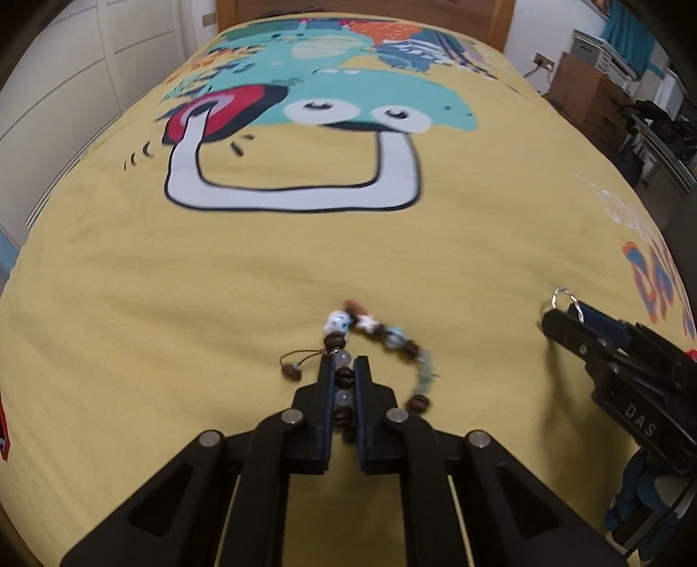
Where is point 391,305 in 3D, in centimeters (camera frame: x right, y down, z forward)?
(2.6, 0.7, 14.7)

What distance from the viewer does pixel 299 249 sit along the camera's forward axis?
0.533 ft

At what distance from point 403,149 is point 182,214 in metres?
0.198

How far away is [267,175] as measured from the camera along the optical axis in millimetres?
197

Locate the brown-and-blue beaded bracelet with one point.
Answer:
(384, 340)

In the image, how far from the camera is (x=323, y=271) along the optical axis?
6.12 inches

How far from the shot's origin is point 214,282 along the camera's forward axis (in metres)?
0.150

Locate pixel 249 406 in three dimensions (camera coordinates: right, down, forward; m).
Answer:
(-0.048, 0.057, 0.120)

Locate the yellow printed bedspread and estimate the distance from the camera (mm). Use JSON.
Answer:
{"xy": [304, 261], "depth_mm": 158}

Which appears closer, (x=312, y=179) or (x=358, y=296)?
(x=358, y=296)

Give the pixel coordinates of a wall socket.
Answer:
(544, 62)

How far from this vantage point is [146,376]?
122 millimetres

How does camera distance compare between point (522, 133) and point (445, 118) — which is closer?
point (445, 118)

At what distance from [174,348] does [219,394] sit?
0.135ft

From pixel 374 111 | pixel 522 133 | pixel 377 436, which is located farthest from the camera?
pixel 522 133

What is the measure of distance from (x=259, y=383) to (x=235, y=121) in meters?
0.285

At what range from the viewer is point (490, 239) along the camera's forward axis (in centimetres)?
17.2

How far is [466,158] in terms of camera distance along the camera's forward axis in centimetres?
21.7

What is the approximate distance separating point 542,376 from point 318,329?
0.141m

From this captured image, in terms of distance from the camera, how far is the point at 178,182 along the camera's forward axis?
0.653ft
